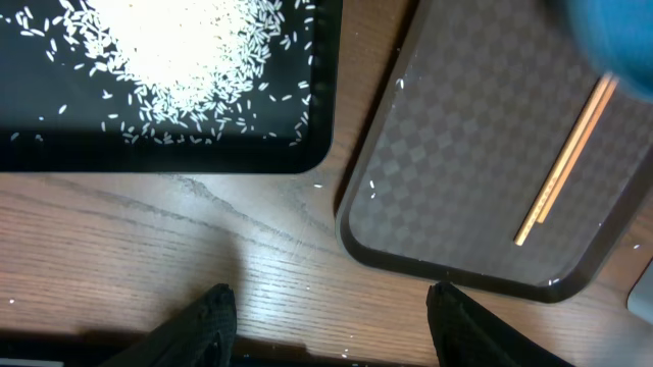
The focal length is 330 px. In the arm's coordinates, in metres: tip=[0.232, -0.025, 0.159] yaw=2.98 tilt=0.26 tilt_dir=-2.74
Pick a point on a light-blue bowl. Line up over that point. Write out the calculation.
Light-blue bowl: pixel (610, 23)
Going straight down, the gripper lands at: (283, 170)
Offset right in the picture: about 0.249 m
Offset up in the picture: about 0.102 m
Picture right, in the arm's axes = (cos(yaw), sin(yaw)) = (cos(2.98), sin(2.98)) = (-0.987, 0.161)
Picture up, in the arm's axes = (-sin(yaw), cos(yaw)) = (-0.161, -0.987)
Move = offset right * picture right + offset up * picture up = 0.249 * (-0.987, 0.161) + 0.102 * (-0.161, -0.987) = (-0.262, -0.061) m
Target = tip + move = (0.232, -0.025) + (-0.262, -0.061) = (-0.030, -0.086) m
Distance to move = sqrt((-0.262)^2 + (-0.061)^2) = 0.269 m
Already lined up (within 0.02 m)? 0.269 >= 0.02, so no
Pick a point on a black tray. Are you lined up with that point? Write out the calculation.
Black tray: pixel (44, 86)
Going straight down, the gripper lands at: (283, 170)
Offset right in the picture: about -0.144 m
Offset up in the picture: about 0.053 m
Picture right, in the arm's axes = (cos(yaw), sin(yaw)) = (cos(2.98), sin(2.98)) = (-0.987, 0.161)
Picture up, in the arm's axes = (-sin(yaw), cos(yaw)) = (-0.161, -0.987)
Move = offset right * picture right + offset up * picture up = -0.144 * (-0.987, 0.161) + 0.053 * (-0.161, -0.987) = (0.134, -0.075) m
Target = tip + move = (0.232, -0.025) + (0.134, -0.075) = (0.366, -0.100) m
Distance to move = sqrt(0.134^2 + (-0.075)^2) = 0.154 m
Lined up (within 0.02 m)? 0.154 >= 0.02, so no
